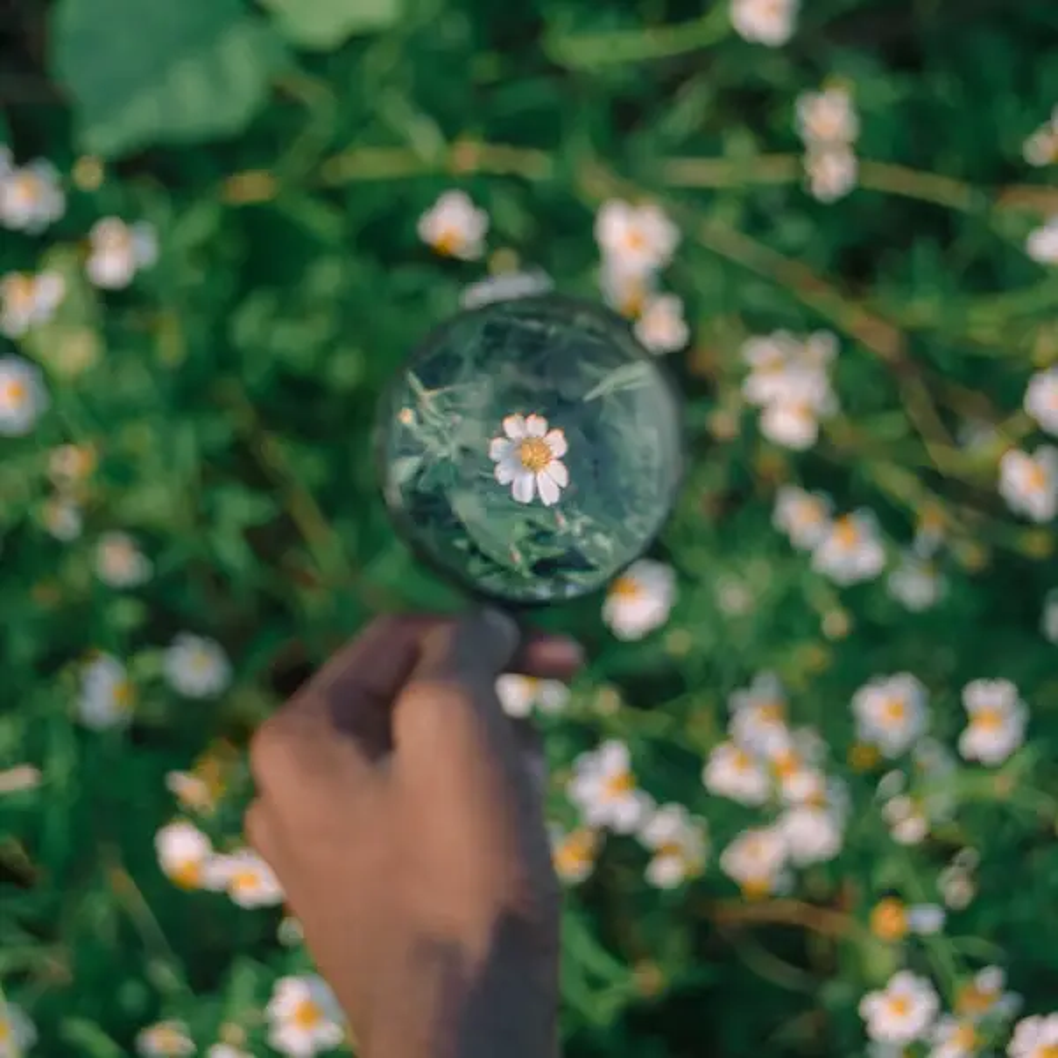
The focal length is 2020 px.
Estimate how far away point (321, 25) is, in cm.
70.7
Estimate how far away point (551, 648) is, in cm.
57.7
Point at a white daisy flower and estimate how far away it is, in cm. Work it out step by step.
Location: (609, 789)
Edge pixels: (591, 753), (628, 833)
Size in pixels = √((628 - 591)² + (833 - 753)²) = 88 px
Real size ≈ 3.0 cm
Depth = focal length × real size / size in pixels = 2020 × 3.0 / 88 = 68.9 cm
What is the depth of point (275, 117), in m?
0.73
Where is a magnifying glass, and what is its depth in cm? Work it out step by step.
Location: (531, 450)
Edge pixels: (450, 577), (616, 316)
Size in pixels = √((616 - 450)² + (577 - 316)²) = 309 px
Real size ≈ 7.4 cm
Depth = focal length × real size / size in pixels = 2020 × 7.4 / 309 = 48.4 cm
